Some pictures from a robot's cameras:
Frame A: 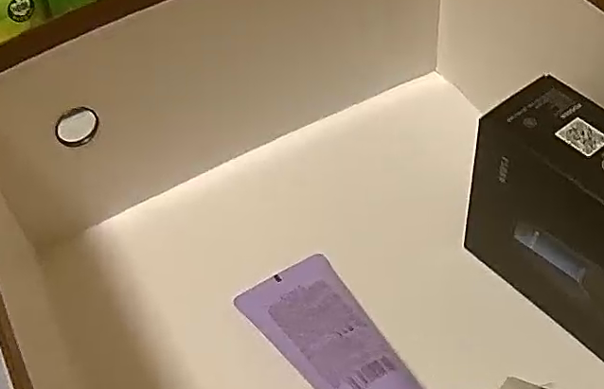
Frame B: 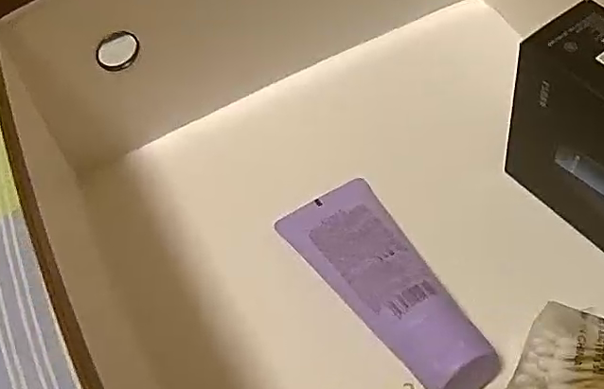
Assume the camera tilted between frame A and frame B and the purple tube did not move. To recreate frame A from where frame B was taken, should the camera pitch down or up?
up
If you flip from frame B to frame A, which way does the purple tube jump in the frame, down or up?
down
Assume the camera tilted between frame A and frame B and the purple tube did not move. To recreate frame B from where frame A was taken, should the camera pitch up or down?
down
